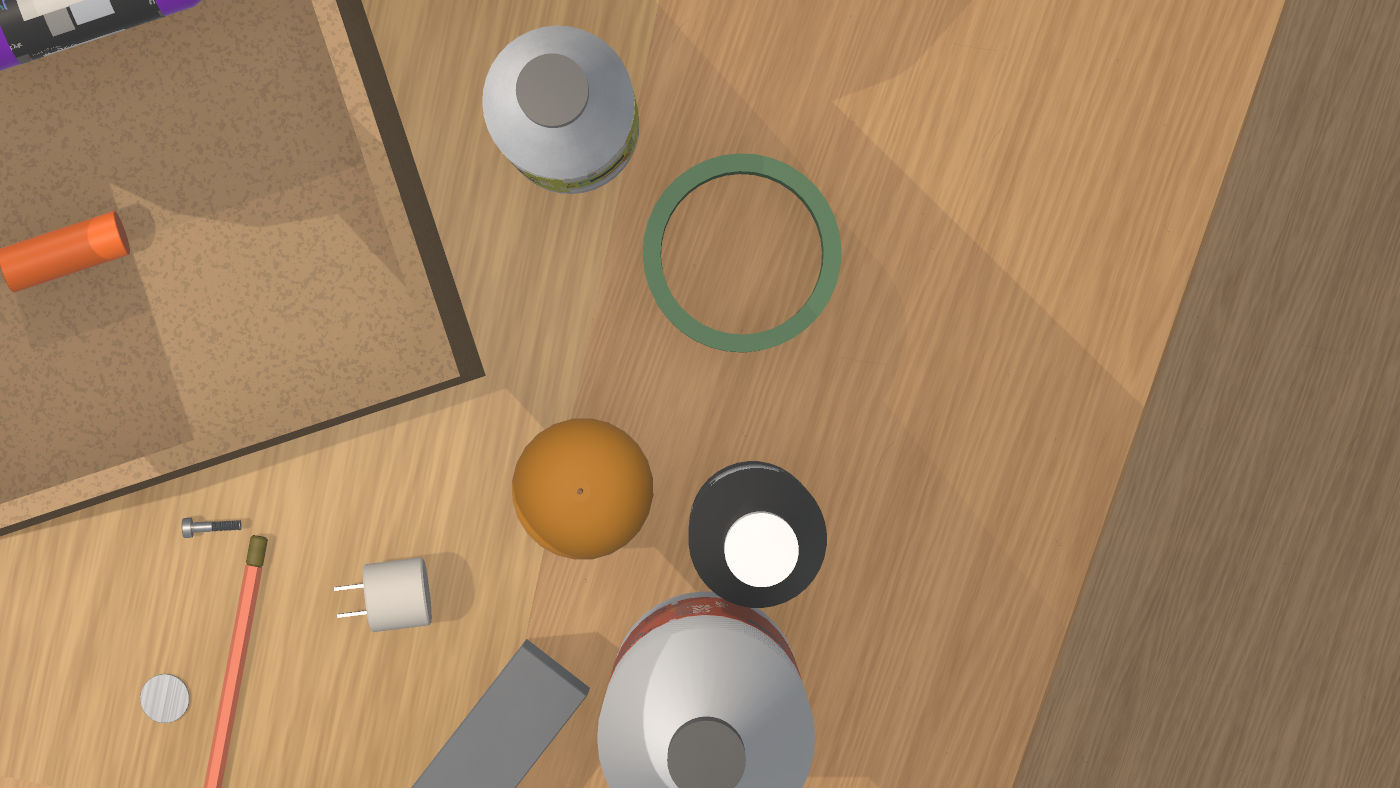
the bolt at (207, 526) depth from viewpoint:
159cm
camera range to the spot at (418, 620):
157cm
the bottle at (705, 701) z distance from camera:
132cm
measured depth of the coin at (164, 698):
159cm
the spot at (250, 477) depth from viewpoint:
159cm
